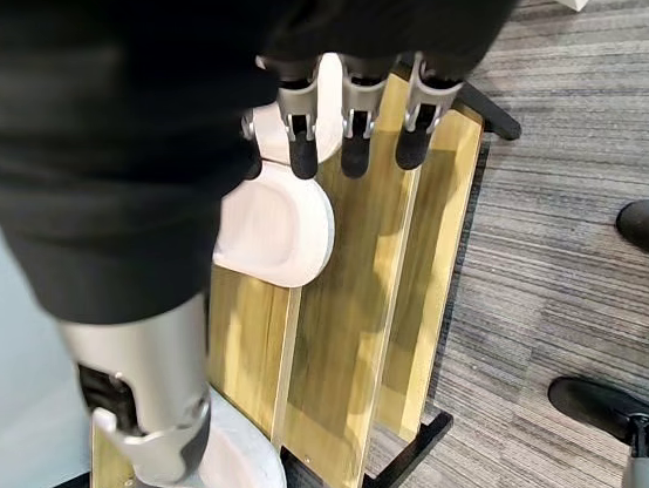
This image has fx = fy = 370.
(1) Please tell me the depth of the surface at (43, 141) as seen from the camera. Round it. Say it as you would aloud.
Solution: four centimetres
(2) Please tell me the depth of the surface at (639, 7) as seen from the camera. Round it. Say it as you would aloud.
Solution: fifty-one centimetres
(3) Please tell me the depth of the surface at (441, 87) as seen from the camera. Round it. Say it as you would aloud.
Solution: twelve centimetres
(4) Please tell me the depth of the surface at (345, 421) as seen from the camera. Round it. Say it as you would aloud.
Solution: forty-nine centimetres
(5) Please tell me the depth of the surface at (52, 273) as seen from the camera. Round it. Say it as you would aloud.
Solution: five centimetres
